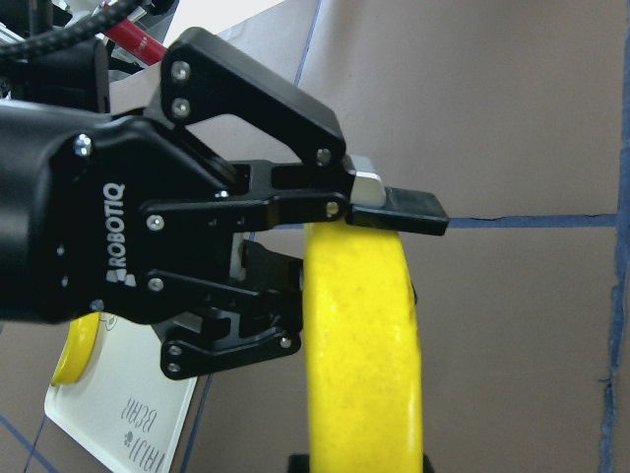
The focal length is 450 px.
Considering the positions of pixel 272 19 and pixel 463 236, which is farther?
pixel 272 19

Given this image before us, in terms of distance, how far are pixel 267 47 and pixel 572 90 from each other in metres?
0.491

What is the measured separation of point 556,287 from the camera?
0.331 meters

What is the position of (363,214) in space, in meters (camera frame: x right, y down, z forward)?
(0.016, -0.007, 0.155)

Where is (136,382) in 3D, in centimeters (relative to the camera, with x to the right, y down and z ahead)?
(-24.8, 20.4, 62.8)

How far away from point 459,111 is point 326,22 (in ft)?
0.988

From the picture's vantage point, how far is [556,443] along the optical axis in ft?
0.975

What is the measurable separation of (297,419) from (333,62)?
17.32 inches

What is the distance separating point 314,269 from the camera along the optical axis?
0.153m

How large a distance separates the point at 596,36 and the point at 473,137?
12.4 centimetres

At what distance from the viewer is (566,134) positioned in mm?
366

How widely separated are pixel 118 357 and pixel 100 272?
584 millimetres

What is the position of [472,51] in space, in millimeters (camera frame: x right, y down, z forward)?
(157, -185, 459)

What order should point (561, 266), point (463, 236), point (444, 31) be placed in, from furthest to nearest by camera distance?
point (444, 31)
point (463, 236)
point (561, 266)

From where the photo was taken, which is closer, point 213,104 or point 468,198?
point 213,104

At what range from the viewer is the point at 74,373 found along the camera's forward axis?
0.727 meters

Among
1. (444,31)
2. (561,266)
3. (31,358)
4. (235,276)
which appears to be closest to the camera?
(235,276)

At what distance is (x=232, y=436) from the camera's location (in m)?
0.482

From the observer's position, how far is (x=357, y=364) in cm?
13.8

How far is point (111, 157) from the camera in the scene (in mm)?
145

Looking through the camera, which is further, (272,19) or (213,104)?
(272,19)

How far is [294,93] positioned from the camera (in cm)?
15.1

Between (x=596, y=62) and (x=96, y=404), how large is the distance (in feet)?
2.432
